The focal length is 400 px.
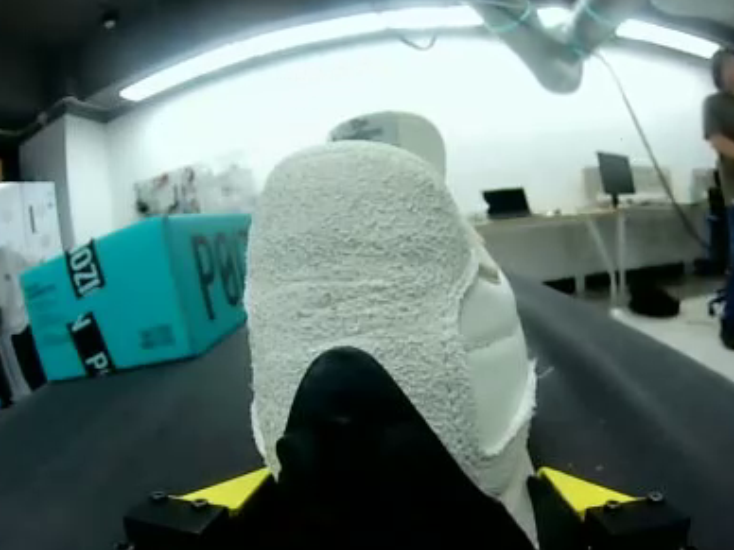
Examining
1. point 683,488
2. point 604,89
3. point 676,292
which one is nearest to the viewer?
point 683,488

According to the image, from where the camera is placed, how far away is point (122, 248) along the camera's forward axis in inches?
15.11

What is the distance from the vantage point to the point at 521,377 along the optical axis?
0.288 feet

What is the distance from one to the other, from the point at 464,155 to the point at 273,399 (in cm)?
332.8

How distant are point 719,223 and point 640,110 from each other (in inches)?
62.13

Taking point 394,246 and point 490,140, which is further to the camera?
point 490,140

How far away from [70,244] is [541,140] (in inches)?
162.32

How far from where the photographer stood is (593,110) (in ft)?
9.990

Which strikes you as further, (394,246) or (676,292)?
(676,292)

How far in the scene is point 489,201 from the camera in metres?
2.909

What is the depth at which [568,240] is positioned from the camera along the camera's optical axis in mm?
3247

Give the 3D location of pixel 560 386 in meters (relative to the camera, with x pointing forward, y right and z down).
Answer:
(0.197, 0.108, 0.060)

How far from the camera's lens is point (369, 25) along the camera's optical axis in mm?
2772

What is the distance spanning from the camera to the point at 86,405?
1.010 feet

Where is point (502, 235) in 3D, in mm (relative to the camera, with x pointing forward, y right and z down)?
(3251, 1135, -356)

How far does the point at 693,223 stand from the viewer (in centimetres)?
305.5

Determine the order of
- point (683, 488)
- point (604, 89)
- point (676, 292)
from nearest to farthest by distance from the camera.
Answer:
point (683, 488) < point (676, 292) < point (604, 89)

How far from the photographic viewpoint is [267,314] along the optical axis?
0.085 meters

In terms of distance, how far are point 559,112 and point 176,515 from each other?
3778 mm

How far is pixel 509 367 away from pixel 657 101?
446.7cm

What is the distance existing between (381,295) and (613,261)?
375.9 cm

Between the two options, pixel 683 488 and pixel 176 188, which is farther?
pixel 176 188

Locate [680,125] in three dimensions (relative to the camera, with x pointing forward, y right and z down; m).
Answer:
(3.003, 3.143, -1.713)
